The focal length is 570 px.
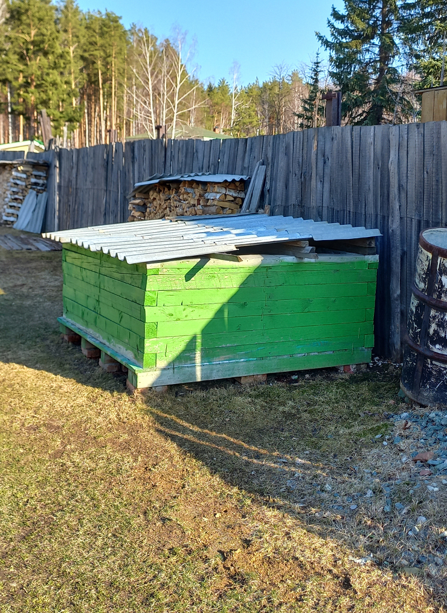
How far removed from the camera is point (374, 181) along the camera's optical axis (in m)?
6.17

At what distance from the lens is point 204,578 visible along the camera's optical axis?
9.33 ft

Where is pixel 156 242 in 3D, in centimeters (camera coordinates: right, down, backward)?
(-63, -60, -528)

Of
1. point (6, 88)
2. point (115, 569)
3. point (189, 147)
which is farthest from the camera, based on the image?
point (6, 88)

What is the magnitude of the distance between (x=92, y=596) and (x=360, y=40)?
2515cm

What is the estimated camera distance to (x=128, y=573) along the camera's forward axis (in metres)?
2.88

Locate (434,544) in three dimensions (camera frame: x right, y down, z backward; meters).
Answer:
(1.13, 1.28, -3.05)

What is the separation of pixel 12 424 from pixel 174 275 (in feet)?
5.98

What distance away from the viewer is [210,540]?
10.4ft

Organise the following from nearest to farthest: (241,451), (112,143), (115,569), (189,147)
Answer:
(115,569), (241,451), (189,147), (112,143)

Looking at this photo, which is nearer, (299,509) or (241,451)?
(299,509)

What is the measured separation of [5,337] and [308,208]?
411 centimetres

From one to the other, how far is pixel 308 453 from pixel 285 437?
0.30m

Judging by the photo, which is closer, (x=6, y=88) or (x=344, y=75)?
(x=344, y=75)

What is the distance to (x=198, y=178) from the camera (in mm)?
8453

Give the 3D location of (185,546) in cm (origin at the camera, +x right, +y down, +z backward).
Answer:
(-21, 132, -312)

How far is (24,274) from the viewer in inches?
435

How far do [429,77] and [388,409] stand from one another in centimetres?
1804

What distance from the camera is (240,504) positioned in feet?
11.6

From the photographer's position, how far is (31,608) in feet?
8.62

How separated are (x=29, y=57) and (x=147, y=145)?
32661 millimetres

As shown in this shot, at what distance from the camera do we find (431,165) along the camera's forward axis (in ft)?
18.1

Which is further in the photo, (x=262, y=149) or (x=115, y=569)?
(x=262, y=149)
